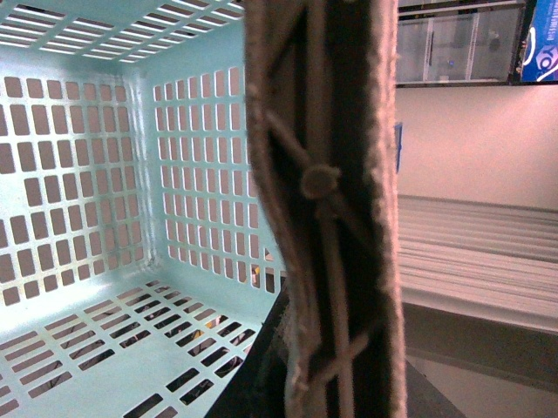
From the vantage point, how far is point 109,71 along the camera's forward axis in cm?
29.3

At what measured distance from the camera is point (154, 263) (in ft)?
1.179

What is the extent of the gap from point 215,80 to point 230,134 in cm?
4.3

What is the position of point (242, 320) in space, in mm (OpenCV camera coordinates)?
(-31, 92, 301)

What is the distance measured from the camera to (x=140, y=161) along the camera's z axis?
0.331m

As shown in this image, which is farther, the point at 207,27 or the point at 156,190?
the point at 156,190

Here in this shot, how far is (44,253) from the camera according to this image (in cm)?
28.1

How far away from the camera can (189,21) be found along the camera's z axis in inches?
8.72

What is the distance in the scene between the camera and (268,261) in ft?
0.927

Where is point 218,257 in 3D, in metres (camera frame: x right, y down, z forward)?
(-0.054, 0.039, 0.314)

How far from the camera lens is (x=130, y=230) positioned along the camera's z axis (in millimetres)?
338

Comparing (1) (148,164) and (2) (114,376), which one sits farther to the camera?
(1) (148,164)

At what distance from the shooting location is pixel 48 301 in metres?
0.287

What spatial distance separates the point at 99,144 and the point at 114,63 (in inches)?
2.77

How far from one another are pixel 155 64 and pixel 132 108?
1.87 inches

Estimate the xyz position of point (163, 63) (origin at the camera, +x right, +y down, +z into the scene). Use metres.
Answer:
(-0.095, -0.124, 0.285)

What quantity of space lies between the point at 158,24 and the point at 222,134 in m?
0.089

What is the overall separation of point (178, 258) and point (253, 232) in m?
0.103

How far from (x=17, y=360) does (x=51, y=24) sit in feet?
0.752

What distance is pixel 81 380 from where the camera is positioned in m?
0.235
